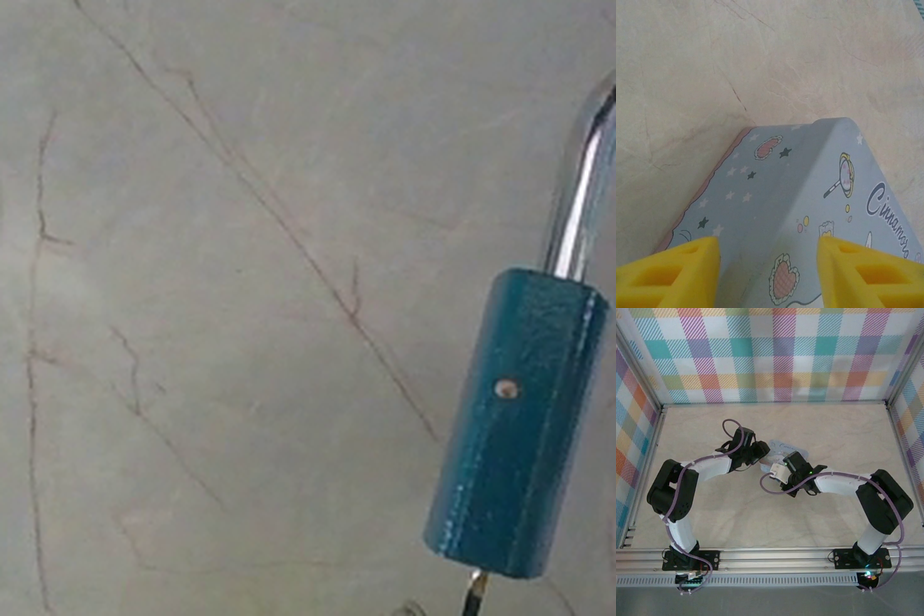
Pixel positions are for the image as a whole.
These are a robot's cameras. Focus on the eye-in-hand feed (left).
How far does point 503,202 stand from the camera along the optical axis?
127mm

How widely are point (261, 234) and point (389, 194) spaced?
17 millimetres

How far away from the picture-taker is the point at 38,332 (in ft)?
0.408

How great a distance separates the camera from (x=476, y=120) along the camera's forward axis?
5.06 inches

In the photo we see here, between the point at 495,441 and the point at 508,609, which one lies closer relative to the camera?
the point at 495,441

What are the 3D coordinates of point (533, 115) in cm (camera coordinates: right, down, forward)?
(3.0, -2.6, 12.9)

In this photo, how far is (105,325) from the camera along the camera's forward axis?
125 mm

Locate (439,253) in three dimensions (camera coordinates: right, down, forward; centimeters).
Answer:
(1.7, -0.7, 12.6)

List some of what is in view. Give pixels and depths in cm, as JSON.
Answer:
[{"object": "padlock", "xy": [518, 419], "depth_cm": 8.3}]

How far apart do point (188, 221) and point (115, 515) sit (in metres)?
0.038

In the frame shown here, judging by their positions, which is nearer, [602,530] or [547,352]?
[547,352]

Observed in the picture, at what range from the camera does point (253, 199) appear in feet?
0.416

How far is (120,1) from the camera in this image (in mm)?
130

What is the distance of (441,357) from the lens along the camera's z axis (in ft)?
0.409

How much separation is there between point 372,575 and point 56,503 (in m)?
0.040

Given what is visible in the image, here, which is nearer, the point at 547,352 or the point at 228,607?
the point at 547,352

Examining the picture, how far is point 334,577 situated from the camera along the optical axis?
4.77 inches

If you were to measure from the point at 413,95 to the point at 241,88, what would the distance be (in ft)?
0.074
